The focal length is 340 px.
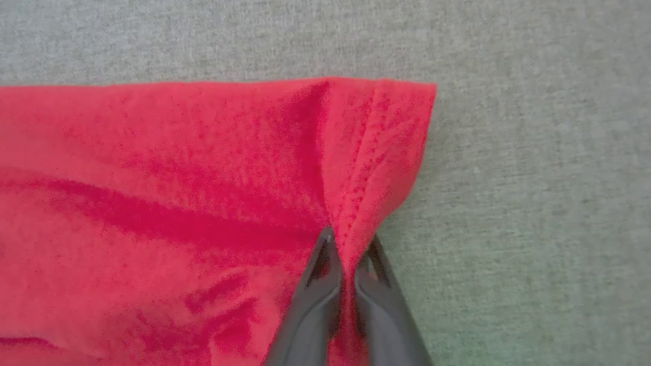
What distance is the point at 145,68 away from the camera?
0.413ft

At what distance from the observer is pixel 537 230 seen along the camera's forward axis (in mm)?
100

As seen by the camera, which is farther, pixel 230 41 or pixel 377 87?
pixel 230 41

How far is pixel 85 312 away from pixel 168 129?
5.8 cm

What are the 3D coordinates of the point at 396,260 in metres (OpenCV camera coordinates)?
(0.022, 0.024, 0.103)

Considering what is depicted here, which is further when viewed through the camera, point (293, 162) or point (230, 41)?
point (230, 41)

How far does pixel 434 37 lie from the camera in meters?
0.116

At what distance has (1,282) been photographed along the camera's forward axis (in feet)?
0.345

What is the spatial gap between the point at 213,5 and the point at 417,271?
11.8 cm

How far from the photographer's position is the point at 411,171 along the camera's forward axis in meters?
0.098

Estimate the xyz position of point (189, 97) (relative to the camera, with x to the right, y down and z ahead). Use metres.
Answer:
(-0.041, -0.026, 0.107)

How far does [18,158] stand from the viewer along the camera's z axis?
11.2 cm

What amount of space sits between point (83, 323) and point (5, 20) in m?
0.128

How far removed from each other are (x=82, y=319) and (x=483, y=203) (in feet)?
0.400

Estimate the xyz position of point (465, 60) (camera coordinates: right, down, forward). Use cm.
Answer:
(4.7, -4.1, 11.3)

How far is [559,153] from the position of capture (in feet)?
0.339

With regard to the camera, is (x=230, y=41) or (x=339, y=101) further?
(x=230, y=41)

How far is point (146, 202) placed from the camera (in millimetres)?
105

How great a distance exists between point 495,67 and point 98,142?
130 millimetres

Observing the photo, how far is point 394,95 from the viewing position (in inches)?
3.80

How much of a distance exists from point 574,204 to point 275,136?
0.094 metres
